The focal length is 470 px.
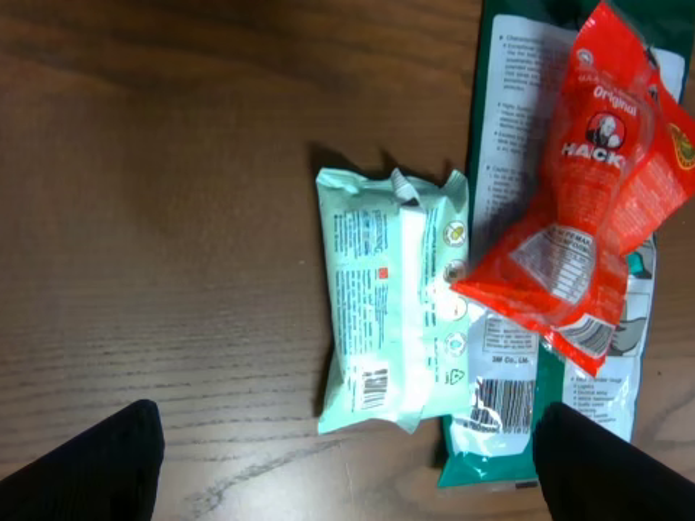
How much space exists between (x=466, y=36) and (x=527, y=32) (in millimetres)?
33

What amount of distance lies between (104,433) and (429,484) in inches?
9.40

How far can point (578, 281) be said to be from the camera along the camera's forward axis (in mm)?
212

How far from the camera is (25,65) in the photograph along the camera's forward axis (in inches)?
7.67

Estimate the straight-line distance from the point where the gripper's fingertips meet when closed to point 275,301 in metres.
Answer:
0.146

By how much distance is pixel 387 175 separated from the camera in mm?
246

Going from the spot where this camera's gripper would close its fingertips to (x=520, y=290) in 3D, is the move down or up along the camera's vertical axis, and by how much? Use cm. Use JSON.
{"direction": "up", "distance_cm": 2.0}

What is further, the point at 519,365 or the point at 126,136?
the point at 519,365

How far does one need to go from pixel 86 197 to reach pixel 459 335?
190 millimetres

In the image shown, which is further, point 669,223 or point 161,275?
point 669,223

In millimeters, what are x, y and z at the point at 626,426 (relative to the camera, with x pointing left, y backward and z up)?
(-174, -291, -103)

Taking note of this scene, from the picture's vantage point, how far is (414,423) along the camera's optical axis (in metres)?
0.250

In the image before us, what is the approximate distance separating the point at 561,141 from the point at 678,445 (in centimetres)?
25.4

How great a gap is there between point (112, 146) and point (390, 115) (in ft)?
0.439

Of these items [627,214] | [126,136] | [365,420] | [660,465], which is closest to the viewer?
[660,465]

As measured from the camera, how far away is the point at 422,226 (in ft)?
0.741

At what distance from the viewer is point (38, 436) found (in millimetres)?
212

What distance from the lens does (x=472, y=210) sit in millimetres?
250

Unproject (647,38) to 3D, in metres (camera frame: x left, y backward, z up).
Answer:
(-0.174, -0.271, 0.129)

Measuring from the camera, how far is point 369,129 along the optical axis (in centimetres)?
24.1

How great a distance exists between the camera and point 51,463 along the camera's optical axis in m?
0.067

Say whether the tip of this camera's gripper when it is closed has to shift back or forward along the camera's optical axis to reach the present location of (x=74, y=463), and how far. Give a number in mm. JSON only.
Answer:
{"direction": "back", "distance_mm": 27}

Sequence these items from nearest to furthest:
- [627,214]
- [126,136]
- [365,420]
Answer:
[126,136]
[627,214]
[365,420]

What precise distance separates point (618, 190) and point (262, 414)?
20.5cm

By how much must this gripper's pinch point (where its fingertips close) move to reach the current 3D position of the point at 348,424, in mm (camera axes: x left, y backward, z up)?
(-2, -146, -51)

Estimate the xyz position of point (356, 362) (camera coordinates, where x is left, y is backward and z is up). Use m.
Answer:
(-0.004, -0.225, -0.049)

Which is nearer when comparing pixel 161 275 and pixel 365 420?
pixel 161 275
